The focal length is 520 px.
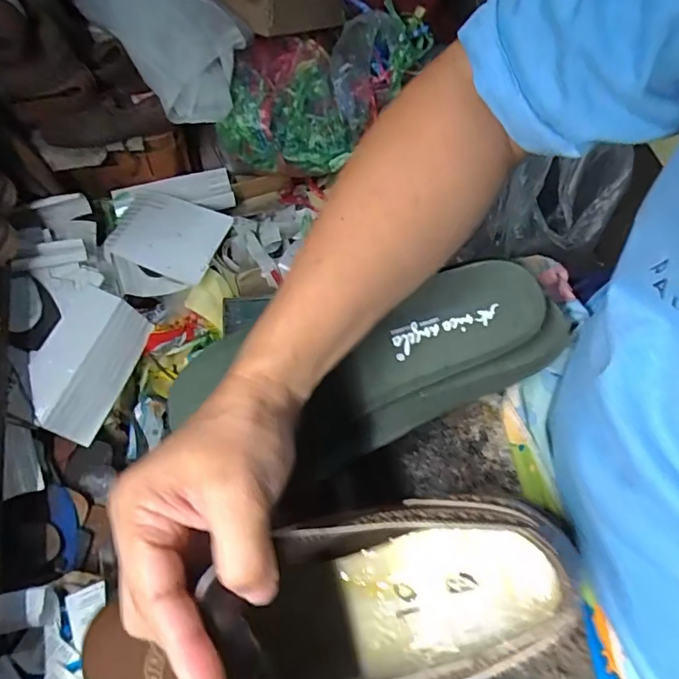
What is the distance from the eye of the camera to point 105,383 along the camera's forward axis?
787 mm

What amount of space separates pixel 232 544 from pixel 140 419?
2.216 ft

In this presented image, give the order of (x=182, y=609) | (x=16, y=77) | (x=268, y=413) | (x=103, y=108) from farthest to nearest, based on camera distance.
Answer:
1. (x=103, y=108)
2. (x=16, y=77)
3. (x=268, y=413)
4. (x=182, y=609)

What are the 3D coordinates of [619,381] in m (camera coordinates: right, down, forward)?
(0.142, 0.021, 0.265)

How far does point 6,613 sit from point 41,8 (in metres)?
0.79

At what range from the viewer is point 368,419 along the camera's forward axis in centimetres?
34.5

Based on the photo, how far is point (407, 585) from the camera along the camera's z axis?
30.3cm

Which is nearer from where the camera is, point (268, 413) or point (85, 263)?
point (268, 413)

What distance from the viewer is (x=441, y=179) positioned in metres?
0.28

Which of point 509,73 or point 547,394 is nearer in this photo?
point 509,73

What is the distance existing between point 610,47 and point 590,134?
0.144ft

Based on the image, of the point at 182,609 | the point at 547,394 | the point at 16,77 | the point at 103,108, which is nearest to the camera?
the point at 182,609

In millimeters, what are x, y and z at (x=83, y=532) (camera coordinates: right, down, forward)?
(-358, 270, 722)

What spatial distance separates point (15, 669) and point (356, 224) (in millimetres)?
689

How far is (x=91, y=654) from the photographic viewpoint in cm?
31.0

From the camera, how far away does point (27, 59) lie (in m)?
0.69

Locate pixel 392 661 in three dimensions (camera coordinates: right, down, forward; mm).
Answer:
(29, 178, 291)

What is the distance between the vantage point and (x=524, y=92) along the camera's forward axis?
0.872 feet

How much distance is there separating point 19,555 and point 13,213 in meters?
0.48

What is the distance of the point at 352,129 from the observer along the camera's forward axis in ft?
2.75

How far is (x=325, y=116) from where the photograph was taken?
83.1 cm

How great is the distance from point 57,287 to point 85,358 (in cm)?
12.1

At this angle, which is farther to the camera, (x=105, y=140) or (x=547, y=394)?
(x=105, y=140)
